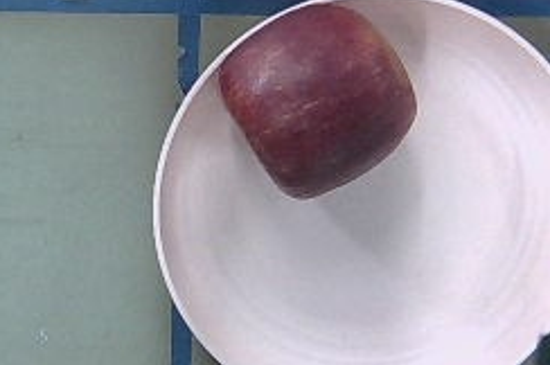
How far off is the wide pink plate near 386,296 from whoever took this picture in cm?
49.7cm.
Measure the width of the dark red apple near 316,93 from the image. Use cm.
6.6cm.
